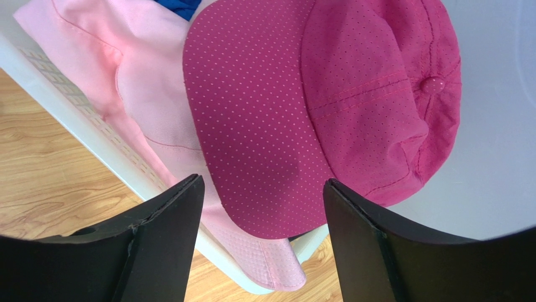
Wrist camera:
<question>If you stood in front of the camera facing into its lens, which hand would be on the side of the pink hat at x=145, y=82: left or right?
A. left B. right</question>
<answer>B</answer>
<question>If the camera rolled a full turn around its lens axis, which side of the image would the white basket at x=81, y=119 be on, right or left?
A. right B. left</question>
<answer>B</answer>
